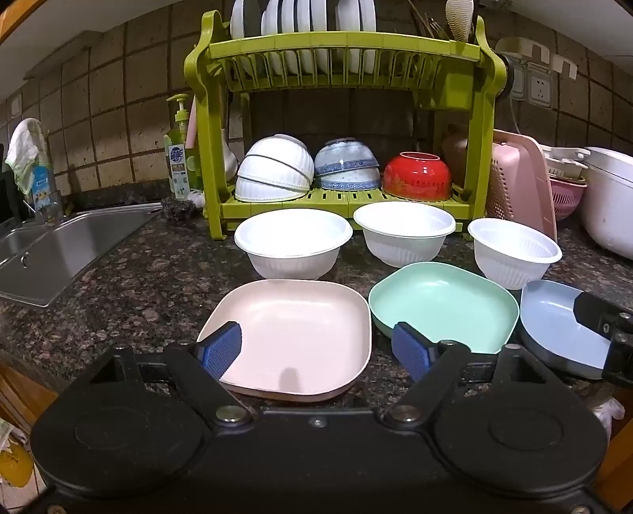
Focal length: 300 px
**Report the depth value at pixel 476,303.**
Pixel 476,303 sits about 27.0 cm away.

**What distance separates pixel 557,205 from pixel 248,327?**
Looks like 56.6 cm.

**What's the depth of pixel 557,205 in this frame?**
Roughly 42.3 cm from the viewpoint.

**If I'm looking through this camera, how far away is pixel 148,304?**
Maybe 28.9 cm.

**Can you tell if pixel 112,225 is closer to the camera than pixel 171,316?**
No.

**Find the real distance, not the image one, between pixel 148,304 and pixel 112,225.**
I get 53.9 cm.

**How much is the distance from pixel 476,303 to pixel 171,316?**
Estimated: 31.1 cm.

